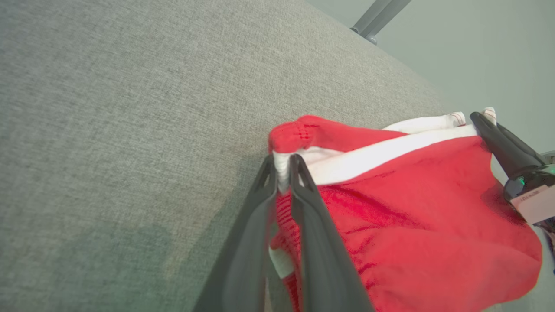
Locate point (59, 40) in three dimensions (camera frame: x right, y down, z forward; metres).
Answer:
(-0.110, -0.056, 0.098)

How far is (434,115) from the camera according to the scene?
24.2 cm

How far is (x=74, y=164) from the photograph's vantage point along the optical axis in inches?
3.38

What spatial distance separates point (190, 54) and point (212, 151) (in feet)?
0.211

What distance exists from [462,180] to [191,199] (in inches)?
9.05

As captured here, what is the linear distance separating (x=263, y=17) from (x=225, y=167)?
0.429 feet

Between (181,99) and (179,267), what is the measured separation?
0.274 ft

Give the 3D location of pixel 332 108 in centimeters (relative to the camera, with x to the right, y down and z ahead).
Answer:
(4.3, -3.3, 16.7)

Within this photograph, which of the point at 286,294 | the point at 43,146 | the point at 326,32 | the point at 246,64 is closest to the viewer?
the point at 43,146

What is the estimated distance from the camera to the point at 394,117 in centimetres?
20.1

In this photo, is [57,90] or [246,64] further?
[246,64]

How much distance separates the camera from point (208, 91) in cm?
12.5

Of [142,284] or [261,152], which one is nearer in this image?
[142,284]

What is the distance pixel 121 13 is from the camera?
11.8cm

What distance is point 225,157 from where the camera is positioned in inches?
4.55

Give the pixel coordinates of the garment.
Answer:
[412, 216]

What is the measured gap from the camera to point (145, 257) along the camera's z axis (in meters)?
0.087

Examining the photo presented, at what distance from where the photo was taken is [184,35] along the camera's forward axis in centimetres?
13.1
